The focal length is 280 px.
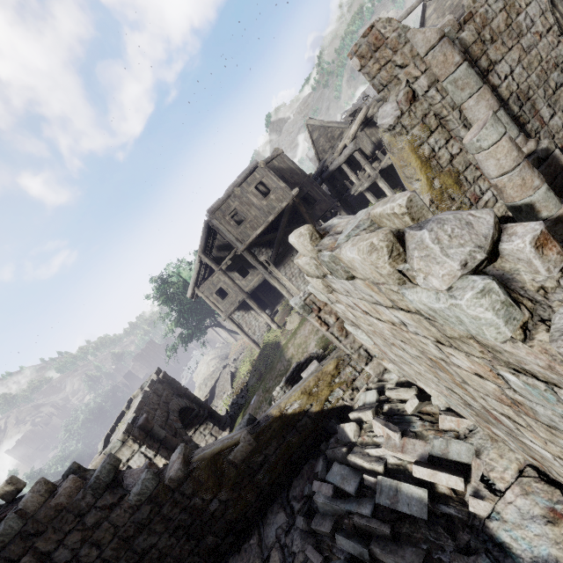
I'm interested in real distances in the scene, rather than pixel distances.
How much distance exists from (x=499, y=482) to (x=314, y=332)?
37.2 ft

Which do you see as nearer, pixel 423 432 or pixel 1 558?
pixel 423 432

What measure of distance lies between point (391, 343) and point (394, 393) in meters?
2.32

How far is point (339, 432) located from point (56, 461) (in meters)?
65.8

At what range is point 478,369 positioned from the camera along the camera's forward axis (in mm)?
2355

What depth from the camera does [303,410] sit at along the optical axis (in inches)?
261

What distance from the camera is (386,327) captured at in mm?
3570

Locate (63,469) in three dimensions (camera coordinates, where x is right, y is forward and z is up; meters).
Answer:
(-35.55, 45.97, -30.67)

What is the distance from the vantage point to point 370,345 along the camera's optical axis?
5.36 m

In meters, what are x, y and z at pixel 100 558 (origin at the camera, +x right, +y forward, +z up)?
(-3.87, 6.02, -5.92)

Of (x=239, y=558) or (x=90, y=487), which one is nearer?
(x=90, y=487)

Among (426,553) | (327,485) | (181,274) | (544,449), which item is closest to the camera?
(544,449)

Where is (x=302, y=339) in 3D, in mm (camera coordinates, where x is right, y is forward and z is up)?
(1161, 15805, -3284)

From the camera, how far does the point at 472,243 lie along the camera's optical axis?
1626 mm

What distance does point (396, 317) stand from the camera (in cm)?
288

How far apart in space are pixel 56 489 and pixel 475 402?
801 cm

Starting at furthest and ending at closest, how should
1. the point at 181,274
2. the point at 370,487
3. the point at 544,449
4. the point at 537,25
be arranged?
the point at 181,274 → the point at 537,25 → the point at 370,487 → the point at 544,449

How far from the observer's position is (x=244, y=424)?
22.6 ft

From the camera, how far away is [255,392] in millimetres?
17047

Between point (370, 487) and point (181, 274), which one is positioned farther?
point (181, 274)

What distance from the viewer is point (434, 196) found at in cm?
685

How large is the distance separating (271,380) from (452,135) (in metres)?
13.8

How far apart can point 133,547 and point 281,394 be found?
23.8ft
